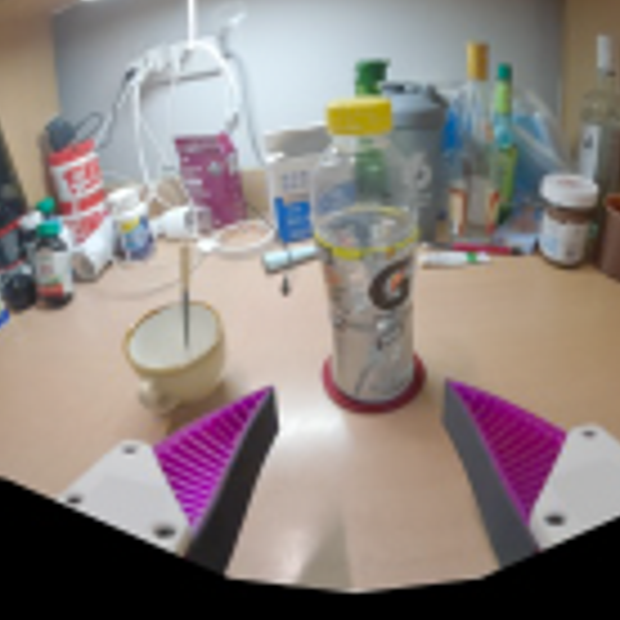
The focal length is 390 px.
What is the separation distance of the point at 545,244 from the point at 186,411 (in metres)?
0.477

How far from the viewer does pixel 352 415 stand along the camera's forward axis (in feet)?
1.075

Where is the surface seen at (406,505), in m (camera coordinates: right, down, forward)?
(0.063, 0.145, 0.252)

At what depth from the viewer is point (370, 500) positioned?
26.0 cm

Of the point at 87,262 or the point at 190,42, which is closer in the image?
the point at 190,42

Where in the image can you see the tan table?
[617, 366]

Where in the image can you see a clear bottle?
(370, 298)

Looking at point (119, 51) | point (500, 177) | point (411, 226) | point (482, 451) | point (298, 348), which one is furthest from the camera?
point (119, 51)

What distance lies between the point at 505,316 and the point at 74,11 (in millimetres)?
1022

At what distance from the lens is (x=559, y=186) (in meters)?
0.410

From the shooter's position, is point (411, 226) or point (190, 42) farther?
point (190, 42)

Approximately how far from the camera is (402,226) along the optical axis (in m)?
0.229

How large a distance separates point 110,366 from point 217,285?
7.26 inches

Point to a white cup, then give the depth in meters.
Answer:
[177,348], 0.372 meters

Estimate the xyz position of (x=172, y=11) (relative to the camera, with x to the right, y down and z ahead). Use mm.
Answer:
(-305, -576, 585)

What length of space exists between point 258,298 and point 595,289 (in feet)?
1.414

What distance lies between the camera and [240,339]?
0.424 metres

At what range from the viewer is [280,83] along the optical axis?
68.0 centimetres

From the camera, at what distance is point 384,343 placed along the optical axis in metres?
0.284

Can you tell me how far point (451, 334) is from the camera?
1.281ft
